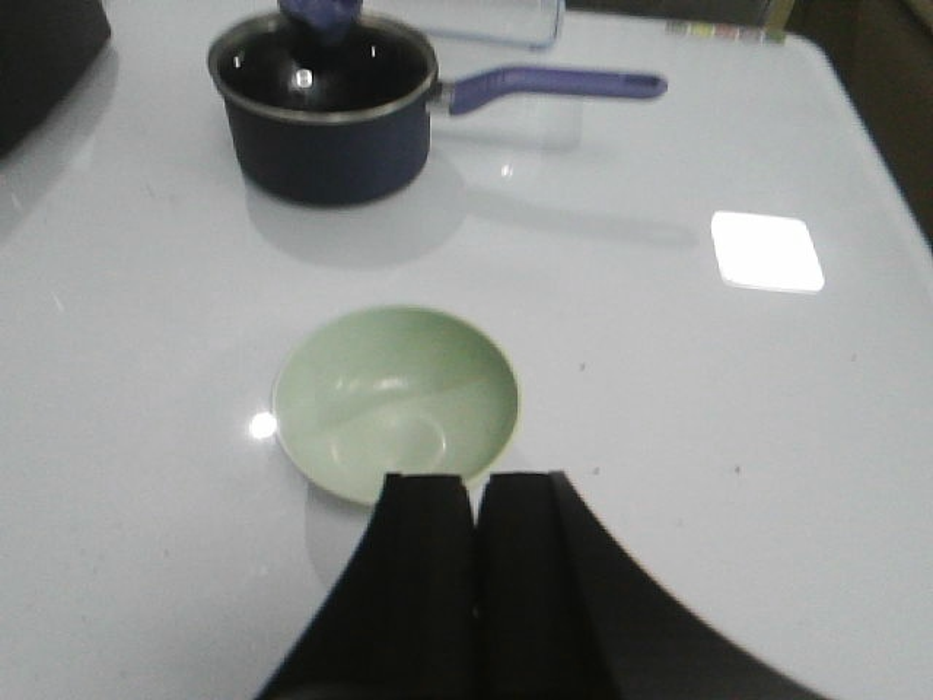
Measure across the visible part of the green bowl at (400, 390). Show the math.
Real size ≈ 13.3 cm
Edge pixels: (279, 425), (513, 376)
Size in pixels = √((513 − 279)² + (425 − 376)²) = 239 px
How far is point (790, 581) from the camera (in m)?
0.401
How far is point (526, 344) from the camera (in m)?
0.497
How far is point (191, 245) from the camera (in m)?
0.535
